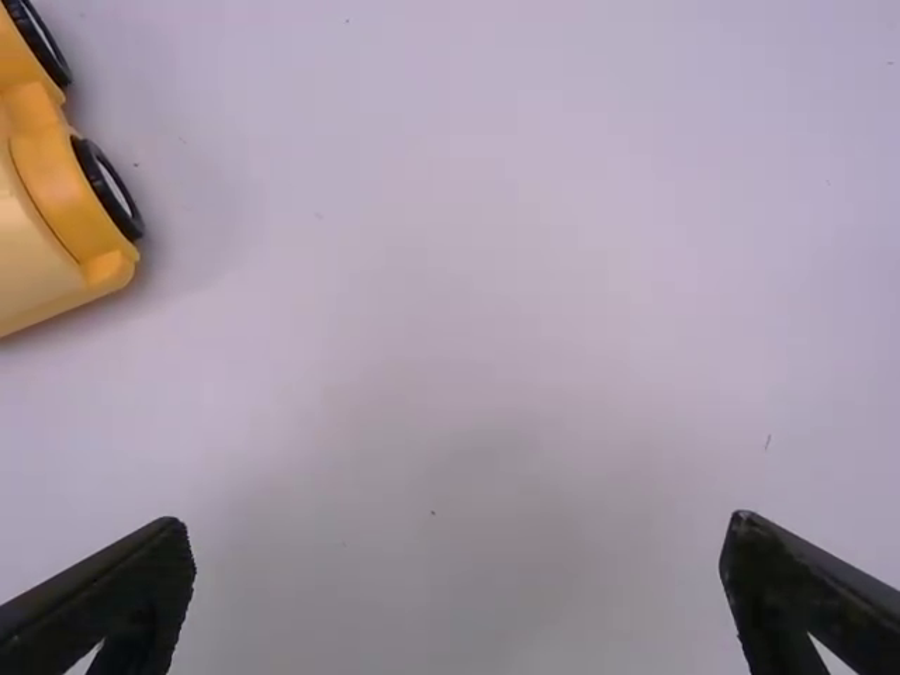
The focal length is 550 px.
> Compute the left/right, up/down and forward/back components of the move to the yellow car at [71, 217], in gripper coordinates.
91 mm to the left; 44 mm up; 58 mm forward.
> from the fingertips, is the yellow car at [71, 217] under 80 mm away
No.
